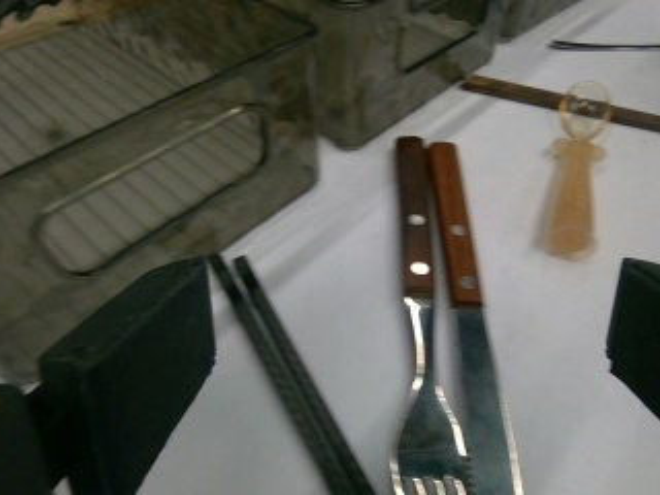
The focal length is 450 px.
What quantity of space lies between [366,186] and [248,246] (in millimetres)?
66

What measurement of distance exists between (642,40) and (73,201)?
0.395 m

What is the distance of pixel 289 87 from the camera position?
17.5 cm

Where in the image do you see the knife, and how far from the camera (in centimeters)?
(471,318), 17.1 centimeters

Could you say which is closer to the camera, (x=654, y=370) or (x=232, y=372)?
(x=654, y=370)

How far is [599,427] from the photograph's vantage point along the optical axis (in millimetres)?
148

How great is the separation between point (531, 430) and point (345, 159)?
15.5cm

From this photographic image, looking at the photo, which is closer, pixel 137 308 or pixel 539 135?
pixel 137 308

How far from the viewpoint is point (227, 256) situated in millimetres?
200

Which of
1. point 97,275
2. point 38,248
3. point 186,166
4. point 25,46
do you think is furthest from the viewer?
point 25,46

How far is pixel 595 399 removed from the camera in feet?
0.505

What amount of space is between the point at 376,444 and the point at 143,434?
9.6 cm

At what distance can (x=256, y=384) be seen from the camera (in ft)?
0.535

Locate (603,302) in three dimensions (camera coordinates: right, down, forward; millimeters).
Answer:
(116, 23, 179)

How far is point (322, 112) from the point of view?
0.236m

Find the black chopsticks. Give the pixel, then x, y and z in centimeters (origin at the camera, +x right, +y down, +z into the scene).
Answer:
(289, 376), at (-1.4, 4.6, 16.3)

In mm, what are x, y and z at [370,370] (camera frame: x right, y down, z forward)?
(15, 45, 164)

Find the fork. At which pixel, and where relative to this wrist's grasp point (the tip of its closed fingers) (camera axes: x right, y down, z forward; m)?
(419, 310), offset (0.015, 0.017, 0.062)

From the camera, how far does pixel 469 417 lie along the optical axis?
0.149 meters

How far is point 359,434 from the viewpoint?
0.150 m
